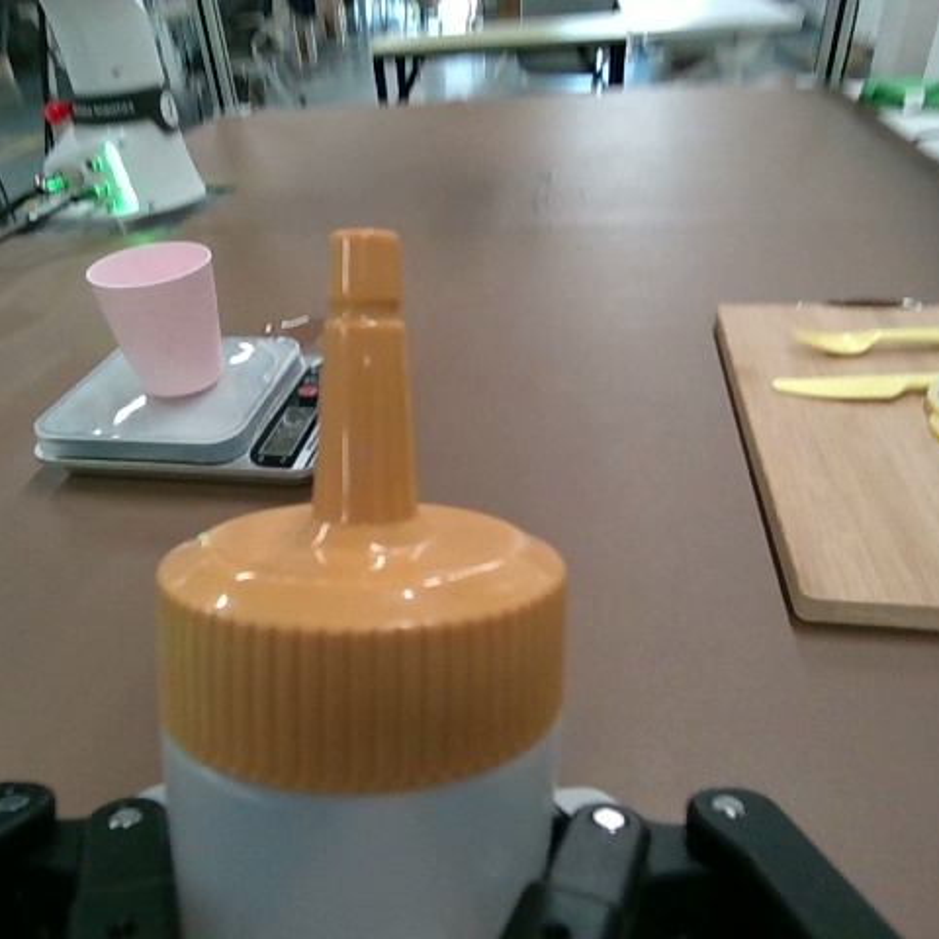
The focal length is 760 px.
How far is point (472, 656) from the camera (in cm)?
8.5
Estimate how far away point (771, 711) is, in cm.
32.0
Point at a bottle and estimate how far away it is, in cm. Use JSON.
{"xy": [360, 640], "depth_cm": 8.1}
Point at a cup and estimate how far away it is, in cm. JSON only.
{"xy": [151, 288], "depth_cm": 44.5}
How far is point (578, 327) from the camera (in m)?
0.629
